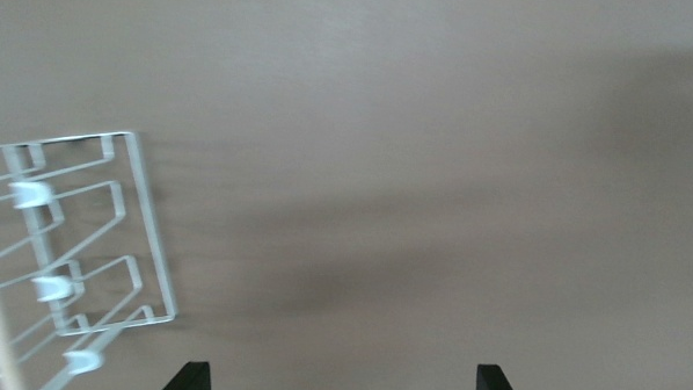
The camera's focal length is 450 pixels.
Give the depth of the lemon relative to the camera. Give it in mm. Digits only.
Not found.
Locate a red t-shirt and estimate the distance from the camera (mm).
Not found.
